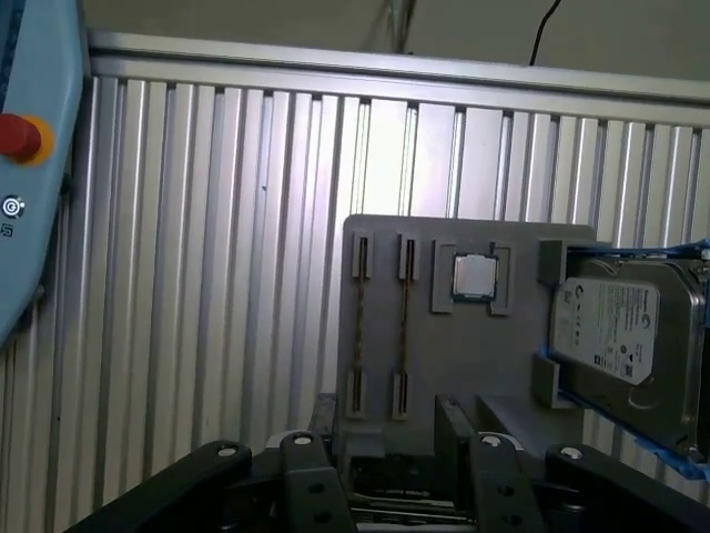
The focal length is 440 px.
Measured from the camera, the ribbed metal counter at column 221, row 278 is 0.361 meters away.
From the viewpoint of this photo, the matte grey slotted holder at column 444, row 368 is 0.358 meters away.
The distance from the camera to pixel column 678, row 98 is 0.357 meters.
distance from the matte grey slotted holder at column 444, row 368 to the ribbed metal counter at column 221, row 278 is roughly 0.197 meters
